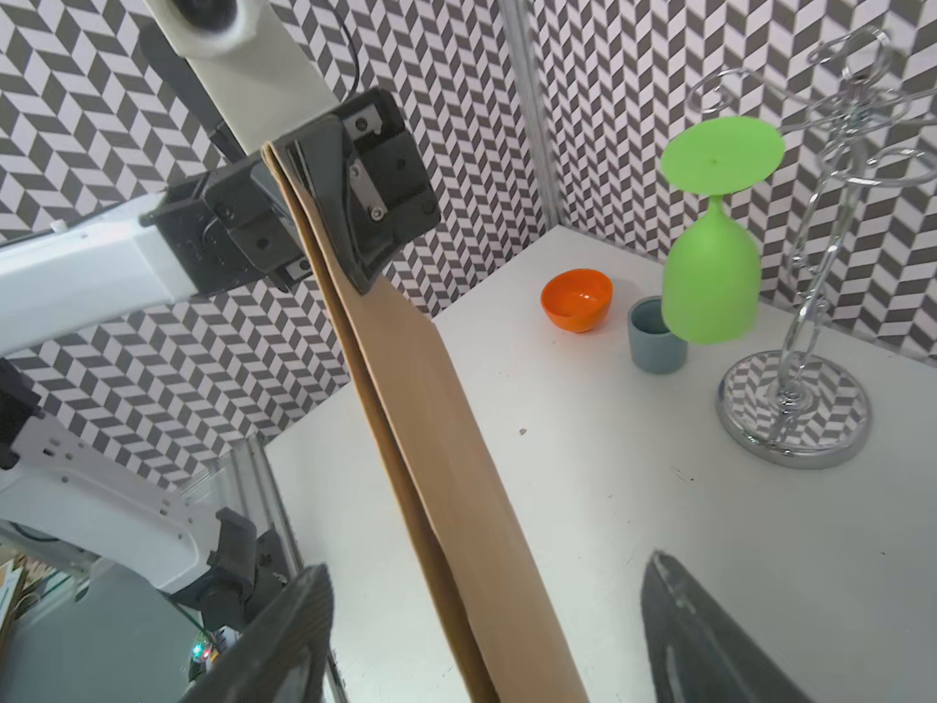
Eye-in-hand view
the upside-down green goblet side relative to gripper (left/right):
Right
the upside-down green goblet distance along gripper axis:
28 cm
